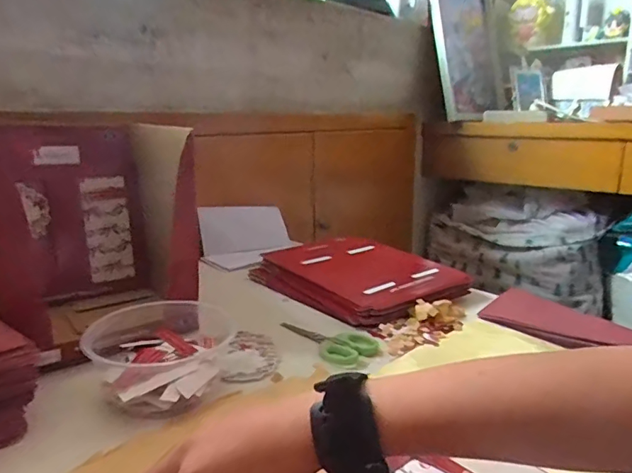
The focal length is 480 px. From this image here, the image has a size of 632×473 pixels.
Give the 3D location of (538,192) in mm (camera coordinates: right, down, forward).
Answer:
(631, -126, 1363)

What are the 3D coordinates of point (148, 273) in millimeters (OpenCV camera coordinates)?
(-254, 56, 727)

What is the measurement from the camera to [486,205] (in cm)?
145.2

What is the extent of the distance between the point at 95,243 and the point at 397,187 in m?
1.03

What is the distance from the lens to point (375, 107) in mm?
1321

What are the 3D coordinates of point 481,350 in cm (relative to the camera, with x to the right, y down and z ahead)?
(19.3, 13.4, 56.0)

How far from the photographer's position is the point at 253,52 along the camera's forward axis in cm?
96.1

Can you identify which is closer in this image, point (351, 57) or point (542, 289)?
point (351, 57)

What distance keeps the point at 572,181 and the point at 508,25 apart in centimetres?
63.1

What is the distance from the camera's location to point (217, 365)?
455 millimetres

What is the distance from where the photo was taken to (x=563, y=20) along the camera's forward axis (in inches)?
61.86

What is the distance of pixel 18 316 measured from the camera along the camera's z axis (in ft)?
2.16

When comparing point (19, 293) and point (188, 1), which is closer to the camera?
point (19, 293)

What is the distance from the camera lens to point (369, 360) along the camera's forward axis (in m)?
0.53

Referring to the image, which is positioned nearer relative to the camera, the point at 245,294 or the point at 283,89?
the point at 245,294

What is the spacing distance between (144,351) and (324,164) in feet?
3.70

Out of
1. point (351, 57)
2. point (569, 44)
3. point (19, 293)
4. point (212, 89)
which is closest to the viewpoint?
point (19, 293)

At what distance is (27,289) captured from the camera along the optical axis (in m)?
0.66

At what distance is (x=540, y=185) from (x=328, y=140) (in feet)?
2.00

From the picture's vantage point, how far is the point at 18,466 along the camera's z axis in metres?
0.35

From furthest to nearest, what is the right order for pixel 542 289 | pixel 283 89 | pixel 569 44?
pixel 569 44
pixel 542 289
pixel 283 89

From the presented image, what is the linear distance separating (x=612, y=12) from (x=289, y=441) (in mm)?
1708

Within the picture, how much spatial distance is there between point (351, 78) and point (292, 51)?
0.785ft
